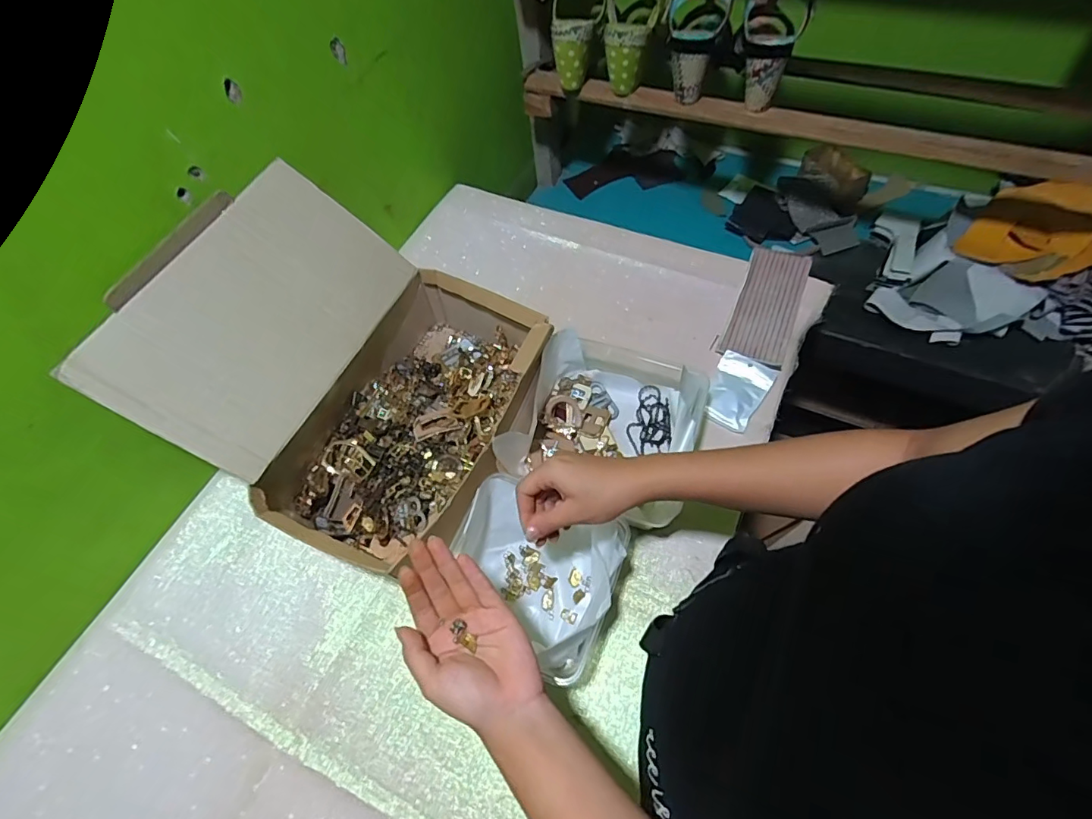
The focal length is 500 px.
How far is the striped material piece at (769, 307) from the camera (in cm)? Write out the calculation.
Edges: (779, 250), (750, 359)
True size ≈ 15.1 cm
Size in the image = √((779 - 750)² + (359 - 250)²) = 113 px
Depth = focal length · true size / size in the image = 500 · 15.1 / 113 = 66.8 cm
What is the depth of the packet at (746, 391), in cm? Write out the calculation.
Edges: (752, 358), (722, 427)
True size ≈ 9.3 cm
Size in the image = √((752 - 722)² + (427 - 358)²) = 75 px
Depth = focal length · true size / size in the image = 500 · 9.3 / 75 = 62.0 cm
